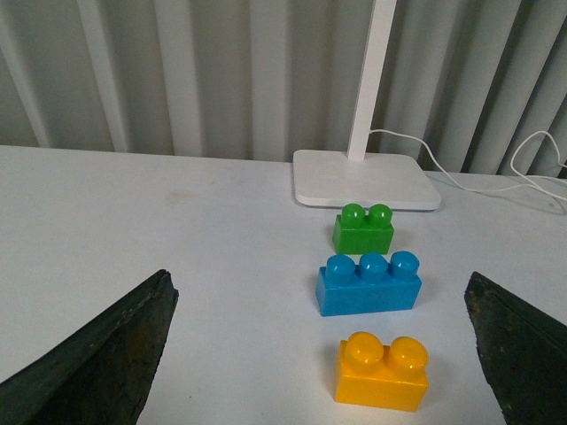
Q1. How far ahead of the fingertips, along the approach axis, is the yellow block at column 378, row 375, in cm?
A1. 9

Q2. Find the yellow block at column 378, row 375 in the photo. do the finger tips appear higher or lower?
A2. higher

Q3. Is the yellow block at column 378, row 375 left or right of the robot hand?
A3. right

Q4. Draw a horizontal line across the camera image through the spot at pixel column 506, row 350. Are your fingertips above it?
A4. yes

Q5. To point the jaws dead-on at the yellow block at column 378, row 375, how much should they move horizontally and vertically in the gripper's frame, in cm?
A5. 6 right and 16 down

